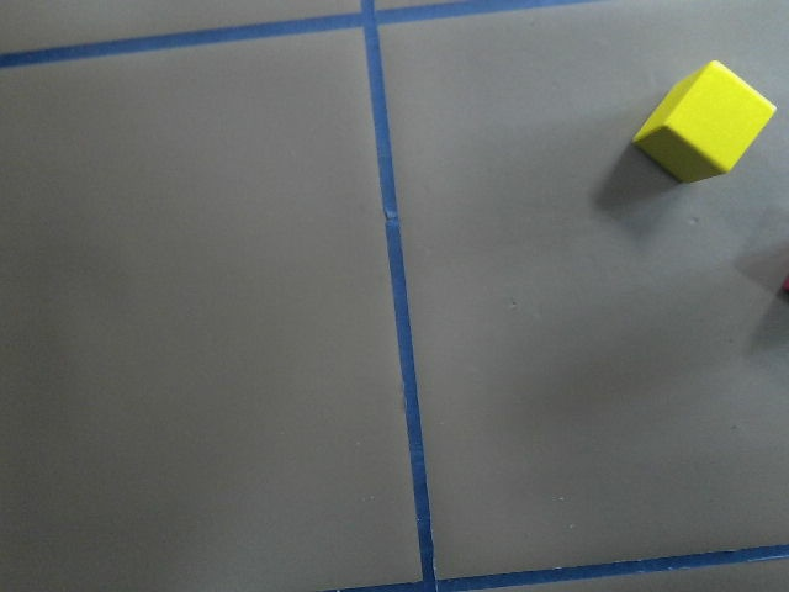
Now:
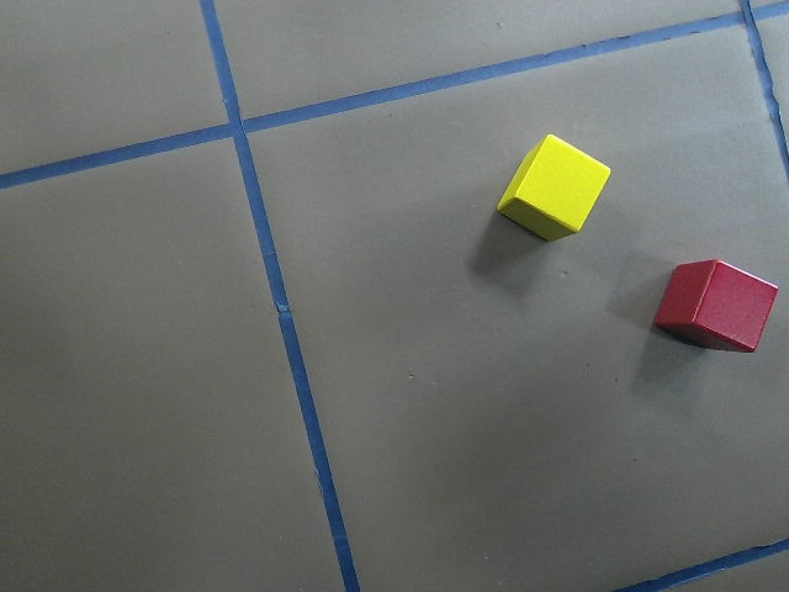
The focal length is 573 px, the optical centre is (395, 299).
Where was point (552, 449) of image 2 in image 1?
[649, 402]
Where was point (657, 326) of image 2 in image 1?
[785, 291]
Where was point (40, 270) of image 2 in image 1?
[154, 142]
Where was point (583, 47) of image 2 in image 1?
out of view
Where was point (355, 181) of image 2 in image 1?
[485, 91]
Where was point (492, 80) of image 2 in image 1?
out of view
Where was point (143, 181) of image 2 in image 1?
[266, 64]
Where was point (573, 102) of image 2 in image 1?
[736, 34]
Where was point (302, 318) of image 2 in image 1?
[409, 229]
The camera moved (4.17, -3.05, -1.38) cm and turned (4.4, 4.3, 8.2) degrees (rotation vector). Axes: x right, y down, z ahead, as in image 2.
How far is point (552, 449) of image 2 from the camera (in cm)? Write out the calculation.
Match in image 1: (649, 402)
Lens distortion: small
Corrected for the turn = (649, 402) rotated by (-4.4, -4.3, -8.2) degrees = (617, 410)
Disparity in x = 617 − 552 = 65 px
Pixels from centre = 617 − 395 = 222 px
Depth = (focal length × move right − pixels from centre × move ahead) / disparity = (573 × 4.17 − 222 × (-1.38)) / 65 = (2389.41 − (-306.36)) / 65 = 2695.77 / 65 = 41.5 cm
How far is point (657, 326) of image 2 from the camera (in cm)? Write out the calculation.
Match in image 1: (785, 291)
Lens distortion: small
Corrected for the turn = (785, 291) rotated by (-4.4, -4.3, -8.2) degrees = (723, 284)
Disparity in x = 723 − 657 = 66 px
Pixels from centre = 723 − 395 = 328 px
Depth = (focal length × move right − pixels from centre × move ahead) / disparity = (573 × 4.17 − 328 × (-1.38)) / 66 = (2389.41 − (-452.64)) / 66 = 2842.05 / 66 = 43.1 cm
